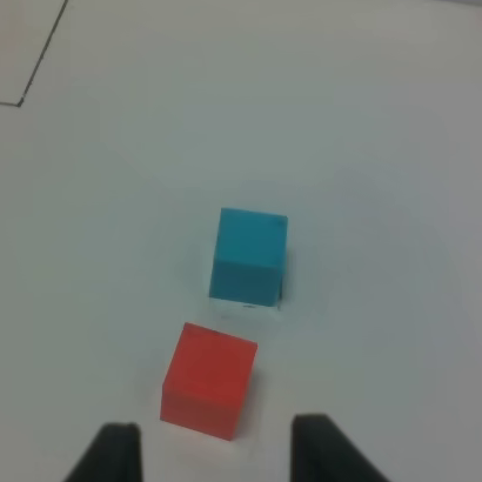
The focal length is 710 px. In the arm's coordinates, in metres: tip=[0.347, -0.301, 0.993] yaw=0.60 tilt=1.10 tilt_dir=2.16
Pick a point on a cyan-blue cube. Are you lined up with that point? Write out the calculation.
Cyan-blue cube: at (247, 255)
Spot straight below the gripper: below the picture
Error right in the picture ≈ 0.048 m
Error up in the picture ≈ 0.218 m
Picture right, in the arm's axes = (cos(yaw), sin(yaw)) = (cos(0.60), sin(0.60)) = (0.825, 0.565)
Picture up, in the arm's axes = (-sin(yaw), cos(yaw)) = (-0.565, 0.825)
Move = error right * picture right + error up * picture up = 0.048 * (0.825, 0.565) + 0.218 * (-0.565, 0.825) = (-0.084, 0.207) m
Target = tip + move = (0.347, -0.301) + (-0.084, 0.207) = (0.263, -0.094) m
Length of the move = sqrt((-0.084)^2 + 0.207^2) = 0.223 m
Lined up (within 0.02 m)? 0.223 >= 0.02, so no
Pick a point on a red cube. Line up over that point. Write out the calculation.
Red cube: at (208, 380)
Spot straight below the gripper: below the picture
Error right in the picture ≈ 0.023 m
Error up in the picture ≈ 0.138 m
Picture right, in the arm's axes = (cos(yaw), sin(yaw)) = (cos(0.60), sin(0.60)) = (0.825, 0.565)
Picture up, in the arm's axes = (-sin(yaw), cos(yaw)) = (-0.565, 0.825)
Move = error right * picture right + error up * picture up = 0.023 * (0.825, 0.565) + 0.138 * (-0.565, 0.825) = (-0.059, 0.127) m
Target = tip + move = (0.347, -0.301) + (-0.059, 0.127) = (0.288, -0.174) m
Length of the move = sqrt((-0.059)^2 + 0.127^2) = 0.140 m
Already lined up (within 0.02 m)? 0.140 >= 0.02, so no
